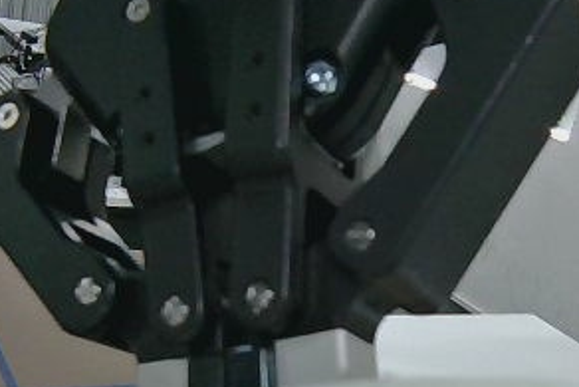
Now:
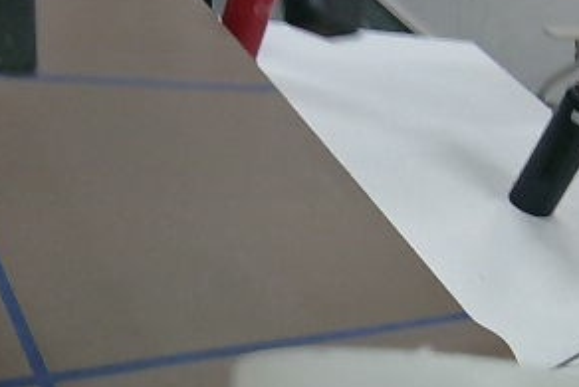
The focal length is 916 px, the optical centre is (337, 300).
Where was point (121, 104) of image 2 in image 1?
out of view
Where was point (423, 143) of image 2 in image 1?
out of view
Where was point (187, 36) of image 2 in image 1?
hidden
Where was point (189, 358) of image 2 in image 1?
out of view
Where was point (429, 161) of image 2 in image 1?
out of view
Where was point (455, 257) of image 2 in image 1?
out of view
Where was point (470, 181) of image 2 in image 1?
out of view
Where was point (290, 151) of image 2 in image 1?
out of view
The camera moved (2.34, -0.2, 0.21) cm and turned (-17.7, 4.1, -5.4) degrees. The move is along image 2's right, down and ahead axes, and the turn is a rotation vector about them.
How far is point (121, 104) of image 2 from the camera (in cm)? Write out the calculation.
In image 1: out of view, so can't triangulate
Estimated depth ≈ 93.8 cm
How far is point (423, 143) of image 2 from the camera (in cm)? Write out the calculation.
In image 1: out of view, so can't triangulate
Estimated depth ≈ 134.8 cm
